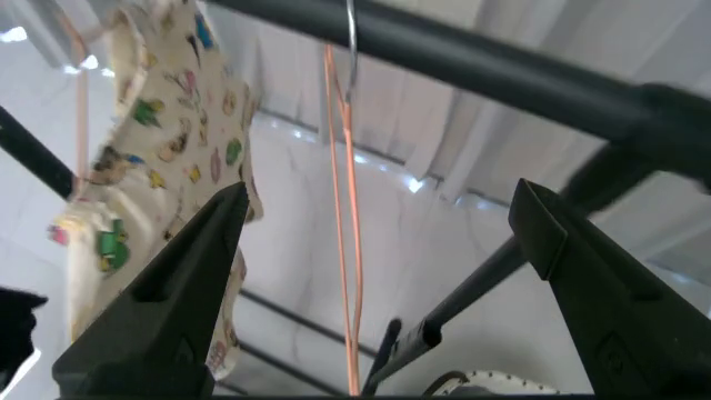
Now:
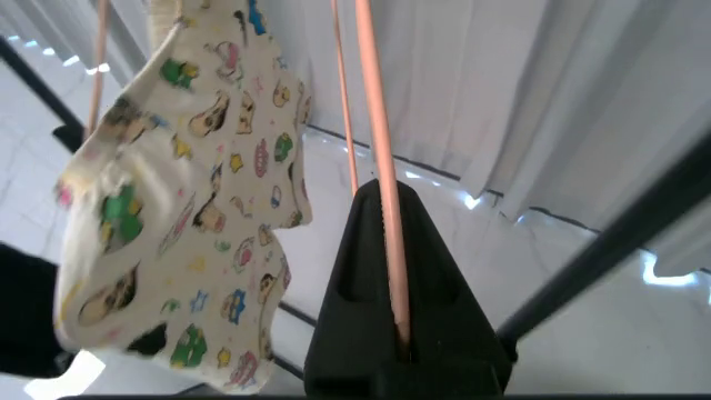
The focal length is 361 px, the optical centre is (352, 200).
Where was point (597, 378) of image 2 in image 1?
[517, 339]
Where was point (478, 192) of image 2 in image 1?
[421, 177]
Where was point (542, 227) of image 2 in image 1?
[477, 209]
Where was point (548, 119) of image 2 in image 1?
[482, 114]
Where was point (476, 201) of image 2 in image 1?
[419, 185]
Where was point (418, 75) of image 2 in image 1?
[366, 65]
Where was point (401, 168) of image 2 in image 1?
[350, 152]
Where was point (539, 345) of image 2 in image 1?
[471, 313]
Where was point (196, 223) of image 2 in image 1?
[166, 237]
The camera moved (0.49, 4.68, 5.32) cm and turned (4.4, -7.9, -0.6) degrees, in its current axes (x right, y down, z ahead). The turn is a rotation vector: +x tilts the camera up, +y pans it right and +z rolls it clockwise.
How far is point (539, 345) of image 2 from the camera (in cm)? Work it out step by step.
Match in image 1: (471, 313)
Lens distortion: small
Corrected for the turn = (471, 313) rotated by (-4.4, 7.9, 0.6) degrees = (532, 354)
Disparity in y = 354 - 345 = 9 px, too small to triangulate
Estimated depth ≈ 104.7 cm
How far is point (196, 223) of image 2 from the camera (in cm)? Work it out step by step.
Match in image 1: (166, 237)
Lens distortion: small
Corrected for the turn = (166, 237) rotated by (-4.4, 7.9, 0.6) degrees = (223, 261)
Disparity in y = 261 - 223 = 38 px
Pixels from centre = 261 - 200 = 61 px
Depth = (focal length · move down - pixels from centre · move ahead) / disparity = (361 · 4.68 - 61 · 5.32) / 38 = (1689.48 - 324.52) / 38 = 1364.96 / 38 = 35.9 cm
